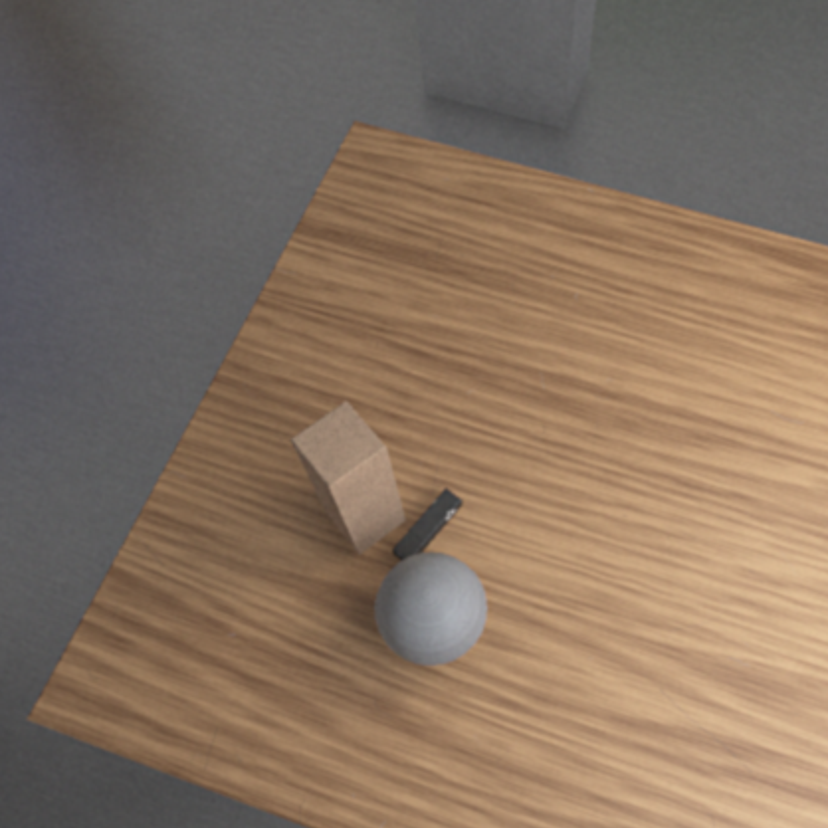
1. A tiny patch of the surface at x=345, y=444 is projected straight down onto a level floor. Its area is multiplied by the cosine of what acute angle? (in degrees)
0
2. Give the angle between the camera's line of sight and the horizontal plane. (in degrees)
62
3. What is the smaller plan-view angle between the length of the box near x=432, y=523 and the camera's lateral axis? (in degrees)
50
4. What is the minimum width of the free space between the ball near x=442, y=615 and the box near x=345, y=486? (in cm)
3.3
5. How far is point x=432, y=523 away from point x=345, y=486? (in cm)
10.2
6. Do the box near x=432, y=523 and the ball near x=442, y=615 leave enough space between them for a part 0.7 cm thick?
Yes.
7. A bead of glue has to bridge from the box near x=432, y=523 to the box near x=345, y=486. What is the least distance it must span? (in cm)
0.9
